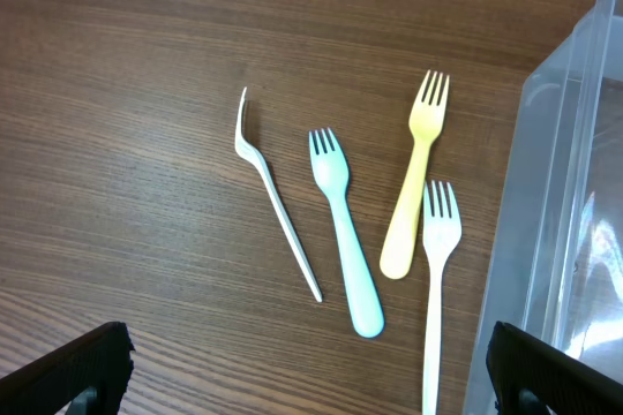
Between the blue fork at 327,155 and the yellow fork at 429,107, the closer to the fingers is the blue fork.
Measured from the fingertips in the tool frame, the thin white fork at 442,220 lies 3.7 inches to the right, 2.1 inches down and 6.5 inches forward.
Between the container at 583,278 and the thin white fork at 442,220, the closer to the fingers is the thin white fork.
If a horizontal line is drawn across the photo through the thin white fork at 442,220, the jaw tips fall below it.
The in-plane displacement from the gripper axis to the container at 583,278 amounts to 7.8 inches to the right and 3.6 inches down.
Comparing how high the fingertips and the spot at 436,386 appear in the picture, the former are higher.
